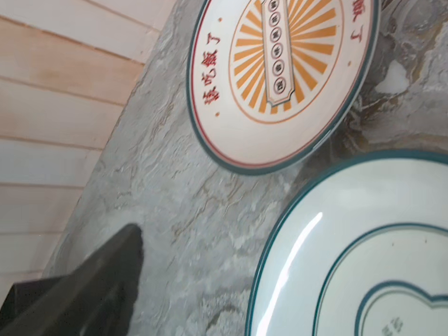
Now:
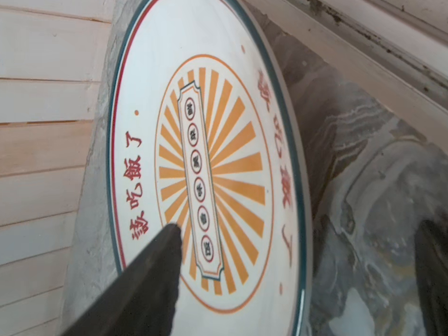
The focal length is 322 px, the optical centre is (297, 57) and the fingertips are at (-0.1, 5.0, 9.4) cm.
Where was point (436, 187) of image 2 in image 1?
out of view
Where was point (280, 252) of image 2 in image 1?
[348, 50]
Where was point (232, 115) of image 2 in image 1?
out of view
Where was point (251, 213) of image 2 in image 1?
[323, 44]
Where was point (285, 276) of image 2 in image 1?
[353, 56]
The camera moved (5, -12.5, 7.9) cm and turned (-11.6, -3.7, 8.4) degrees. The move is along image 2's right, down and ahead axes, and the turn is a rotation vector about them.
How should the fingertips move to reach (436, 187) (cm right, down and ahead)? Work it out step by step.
Same point in image 1: out of view, so can't triangulate
Depth by eye ≈ 9.6 cm
Right of the camera ≈ 4.2 cm
Down from the camera ≈ 3.6 cm
From the fingertips = (right, down, depth) - fingertips = (4.2, 3.6, 9.6) - (-0.1, 5.0, 9.4) = (4.3, -1.4, 0.2) cm
Between the fingers? maybe
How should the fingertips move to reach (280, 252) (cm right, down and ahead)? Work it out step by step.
Same point in image 1: (348, 50)
Lens distortion: small
With the camera's turn undone = (348, 50) rotated by (11.6, 3.7, -8.4) degrees = (365, -26)
Disparity in y = -26 - 252 = -278 px
Pixels from centre = -26 - 57 = -83 px
Depth = (focal length · move down - pixels from centre · move ahead) / disparity = (322 · (-12.5) - (-83) · 7.9) / (-278) = (-4025 - (-655.7)) / (-278) = -3369.3 / (-278) = 12.1 cm
Right of the camera ≈ -0.6 cm
Down from the camera ≈ 6.9 cm
From the fingertips = (right, down, depth) - fingertips = (-0.6, 6.9, 12.1) - (-0.1, 5.0, 9.4) = (-0.5, 1.9, 2.7) cm
Between the fingers? no
